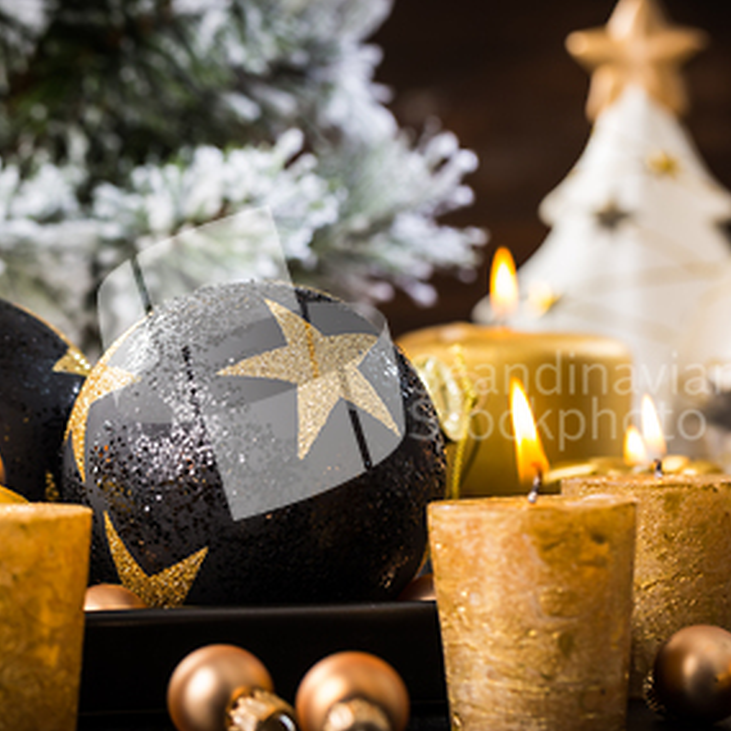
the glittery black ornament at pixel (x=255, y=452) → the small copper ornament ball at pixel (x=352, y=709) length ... 6.5 centimetres.
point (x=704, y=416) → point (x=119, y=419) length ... 20.1 centimetres.
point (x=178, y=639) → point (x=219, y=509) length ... 2.7 centimetres.
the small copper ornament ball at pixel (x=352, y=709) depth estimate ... 31.0 centimetres.
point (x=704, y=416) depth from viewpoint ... 50.1 centimetres.
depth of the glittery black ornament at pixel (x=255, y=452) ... 35.4 centimetres.
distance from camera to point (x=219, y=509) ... 35.4 centimetres.
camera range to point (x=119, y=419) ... 36.2 centimetres.
